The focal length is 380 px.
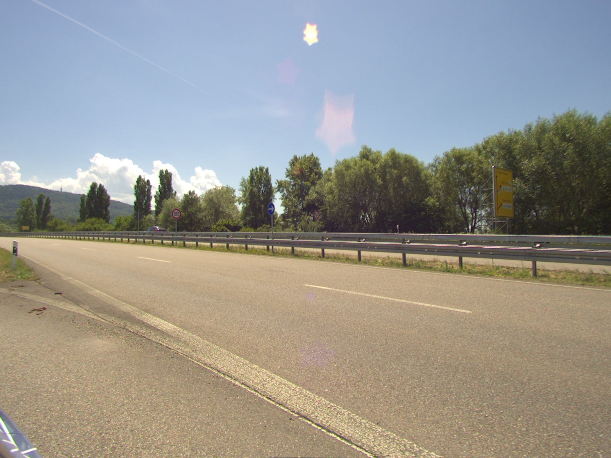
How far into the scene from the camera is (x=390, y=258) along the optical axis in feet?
47.4

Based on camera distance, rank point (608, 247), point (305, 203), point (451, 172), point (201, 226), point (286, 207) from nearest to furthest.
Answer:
point (608, 247)
point (451, 172)
point (305, 203)
point (286, 207)
point (201, 226)

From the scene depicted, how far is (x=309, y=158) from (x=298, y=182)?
141 inches

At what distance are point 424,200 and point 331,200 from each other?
386 inches

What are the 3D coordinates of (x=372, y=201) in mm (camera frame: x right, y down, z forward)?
(7085, -2867, 40659)

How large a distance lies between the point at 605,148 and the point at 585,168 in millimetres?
1715

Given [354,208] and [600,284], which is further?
[354,208]

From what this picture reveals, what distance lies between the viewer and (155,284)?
9293 millimetres

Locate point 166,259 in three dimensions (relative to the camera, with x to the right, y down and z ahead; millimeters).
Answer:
(-6105, 1315, 16688)

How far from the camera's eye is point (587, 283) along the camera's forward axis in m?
8.29

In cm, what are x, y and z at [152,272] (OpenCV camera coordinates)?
(-480, 133, 1187)

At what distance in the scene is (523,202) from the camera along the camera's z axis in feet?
95.4

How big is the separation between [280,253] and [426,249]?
25.6 feet

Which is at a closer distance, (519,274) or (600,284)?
(600,284)

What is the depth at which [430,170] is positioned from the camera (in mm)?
37043

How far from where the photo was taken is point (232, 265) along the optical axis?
1347 cm

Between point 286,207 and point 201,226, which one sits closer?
point 286,207

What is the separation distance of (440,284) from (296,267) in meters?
5.14

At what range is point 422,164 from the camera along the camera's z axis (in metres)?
42.1

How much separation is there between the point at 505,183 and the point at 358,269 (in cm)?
1948

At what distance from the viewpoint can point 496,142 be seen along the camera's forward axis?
30599mm

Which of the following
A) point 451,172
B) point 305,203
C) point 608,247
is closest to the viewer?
point 608,247

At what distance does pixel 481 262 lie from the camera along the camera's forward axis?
1318 cm
